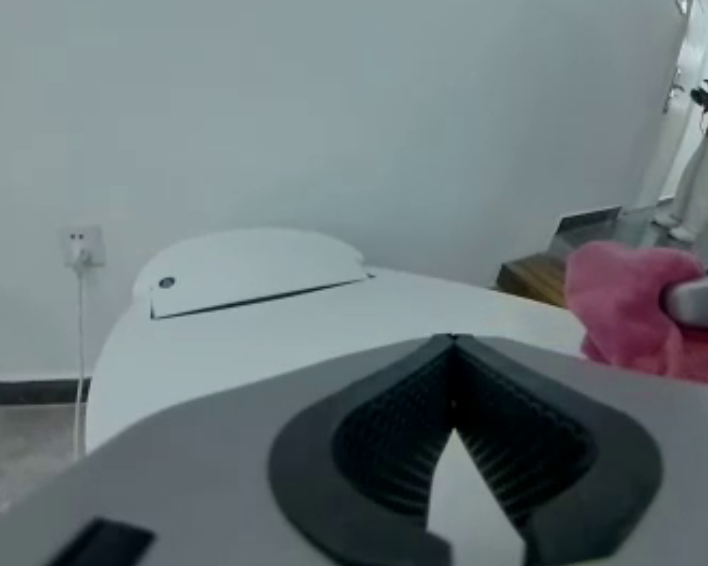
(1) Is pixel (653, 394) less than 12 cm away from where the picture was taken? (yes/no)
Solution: yes
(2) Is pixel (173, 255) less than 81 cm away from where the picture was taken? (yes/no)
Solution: yes
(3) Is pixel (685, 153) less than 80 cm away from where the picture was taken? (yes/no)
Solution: no
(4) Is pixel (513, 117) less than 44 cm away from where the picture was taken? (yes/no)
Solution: no
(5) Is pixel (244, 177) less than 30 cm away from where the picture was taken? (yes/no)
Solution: no
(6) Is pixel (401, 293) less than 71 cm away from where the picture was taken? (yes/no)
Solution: yes
